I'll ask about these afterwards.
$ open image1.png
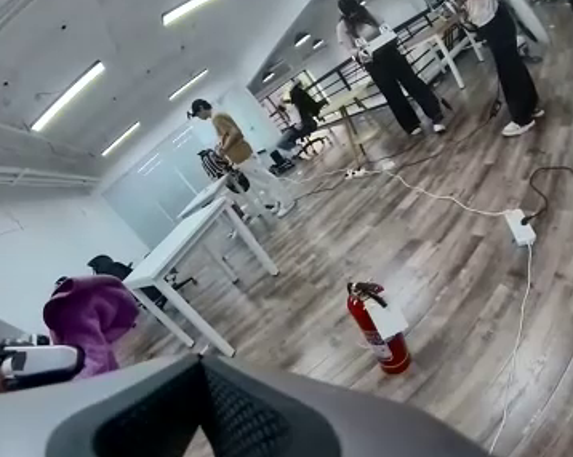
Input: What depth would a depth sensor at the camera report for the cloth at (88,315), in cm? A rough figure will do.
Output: Roughly 16 cm
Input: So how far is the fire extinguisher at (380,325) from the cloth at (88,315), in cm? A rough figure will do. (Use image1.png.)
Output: Roughly 71 cm
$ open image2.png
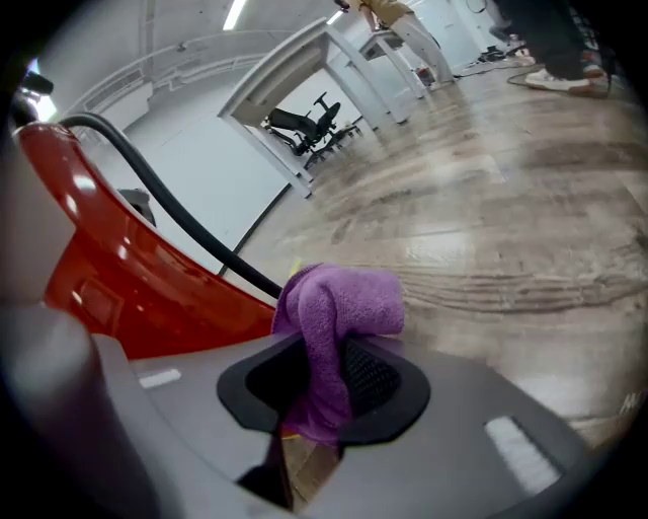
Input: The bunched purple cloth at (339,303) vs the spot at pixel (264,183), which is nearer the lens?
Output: The bunched purple cloth at (339,303)
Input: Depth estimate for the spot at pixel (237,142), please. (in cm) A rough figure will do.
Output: Roughly 200 cm
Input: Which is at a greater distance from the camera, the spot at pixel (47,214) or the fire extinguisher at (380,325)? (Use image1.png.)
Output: The spot at pixel (47,214)
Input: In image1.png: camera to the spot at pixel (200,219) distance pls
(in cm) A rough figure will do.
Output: Roughly 145 cm
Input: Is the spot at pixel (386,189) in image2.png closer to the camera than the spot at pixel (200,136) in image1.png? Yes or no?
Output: Yes
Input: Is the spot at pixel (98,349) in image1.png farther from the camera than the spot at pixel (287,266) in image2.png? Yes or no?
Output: No
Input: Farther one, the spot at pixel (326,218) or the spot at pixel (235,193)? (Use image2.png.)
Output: The spot at pixel (235,193)
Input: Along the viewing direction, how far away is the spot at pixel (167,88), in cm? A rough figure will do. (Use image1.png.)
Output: Roughly 474 cm
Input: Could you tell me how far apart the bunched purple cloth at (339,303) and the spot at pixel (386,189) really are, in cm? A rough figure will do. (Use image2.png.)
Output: Roughly 35 cm
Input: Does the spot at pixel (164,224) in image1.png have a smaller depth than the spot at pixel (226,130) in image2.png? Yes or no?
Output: No
